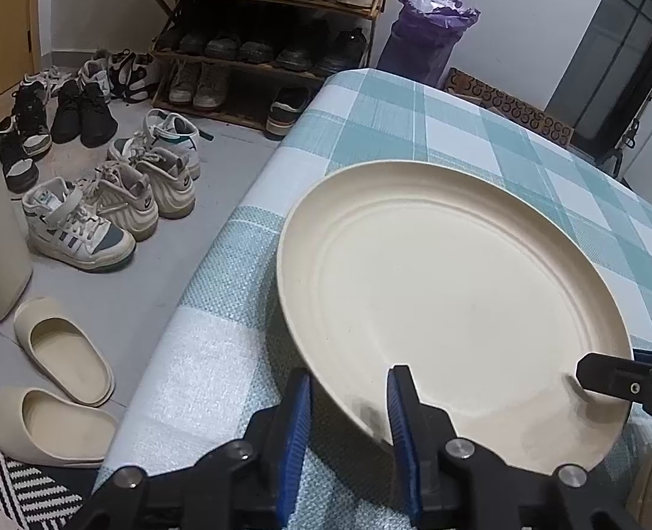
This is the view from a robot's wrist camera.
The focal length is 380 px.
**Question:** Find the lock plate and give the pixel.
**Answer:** Not in the image

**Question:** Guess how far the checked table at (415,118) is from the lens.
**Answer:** 0.347 m

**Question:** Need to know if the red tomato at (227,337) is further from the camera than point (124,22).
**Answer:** No red tomato in view

